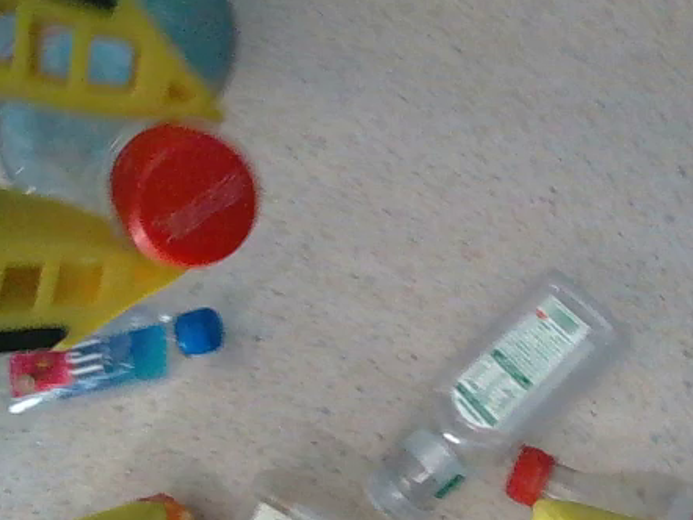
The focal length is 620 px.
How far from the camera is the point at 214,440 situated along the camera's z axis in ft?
1.330

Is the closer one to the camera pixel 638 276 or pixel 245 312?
pixel 638 276

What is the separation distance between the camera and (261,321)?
42.8cm

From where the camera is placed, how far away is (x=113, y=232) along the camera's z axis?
5.60 inches

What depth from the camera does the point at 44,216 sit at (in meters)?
0.141

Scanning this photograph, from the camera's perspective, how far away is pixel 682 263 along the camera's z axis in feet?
1.212

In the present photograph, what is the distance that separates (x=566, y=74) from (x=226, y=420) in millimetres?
333

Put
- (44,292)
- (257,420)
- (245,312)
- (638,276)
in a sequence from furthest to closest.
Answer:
1. (245,312)
2. (257,420)
3. (638,276)
4. (44,292)

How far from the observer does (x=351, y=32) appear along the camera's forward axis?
0.496 m

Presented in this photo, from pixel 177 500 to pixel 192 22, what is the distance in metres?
0.340

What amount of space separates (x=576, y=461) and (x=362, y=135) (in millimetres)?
265

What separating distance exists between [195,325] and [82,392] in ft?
0.317

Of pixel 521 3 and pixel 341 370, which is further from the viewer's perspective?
pixel 521 3

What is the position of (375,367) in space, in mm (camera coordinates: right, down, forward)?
(19, 70, 395)

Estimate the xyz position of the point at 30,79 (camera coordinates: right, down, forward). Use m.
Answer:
(-0.057, -0.032, 0.111)

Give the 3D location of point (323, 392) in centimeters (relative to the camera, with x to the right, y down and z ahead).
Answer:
(-1.5, 8.7, 39.8)

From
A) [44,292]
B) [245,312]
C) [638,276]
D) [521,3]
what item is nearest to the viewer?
[44,292]

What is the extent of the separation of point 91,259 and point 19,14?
48 mm

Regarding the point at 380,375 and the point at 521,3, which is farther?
the point at 521,3

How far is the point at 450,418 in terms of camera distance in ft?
1.045

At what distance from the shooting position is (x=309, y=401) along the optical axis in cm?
39.8

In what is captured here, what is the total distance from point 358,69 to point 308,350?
0.221m

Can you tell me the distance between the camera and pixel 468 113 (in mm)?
443
